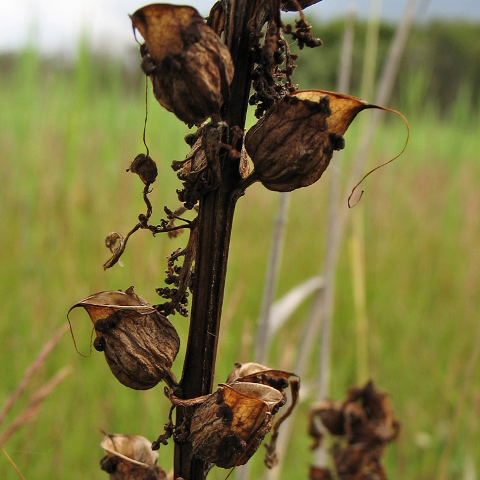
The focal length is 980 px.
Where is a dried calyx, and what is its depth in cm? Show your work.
Pixel: (235, 415)
Endpoints: (194, 453), (281, 371)
Size in the image = √((281 − 194)² + (453 − 371)²) = 120 px
Physical size ≈ 1.3 cm
Depth = focal length × physical size / size in the image = 980 × 1.3 / 120 = 10.6 cm
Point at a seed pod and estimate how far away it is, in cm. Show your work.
Pixel: (183, 61)
Endpoints: (154, 4), (211, 115)
Size in the image = √((211 − 154)² + (115 − 4)²) = 125 px
Physical size ≈ 1.3 cm
Depth = focal length × physical size / size in the image = 980 × 1.3 / 125 = 10.2 cm
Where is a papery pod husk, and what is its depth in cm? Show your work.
Pixel: (299, 136)
Endpoints: (256, 176), (350, 95)
Size in the image = √((350 − 256)² + (176 − 95)²) = 124 px
Physical size ≈ 1.4 cm
Depth = focal length × physical size / size in the image = 980 × 1.4 / 124 = 11.1 cm
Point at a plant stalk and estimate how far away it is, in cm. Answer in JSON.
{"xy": [199, 381], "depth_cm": 11.4}
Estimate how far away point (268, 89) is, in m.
0.11
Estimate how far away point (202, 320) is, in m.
0.11
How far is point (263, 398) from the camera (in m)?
0.11
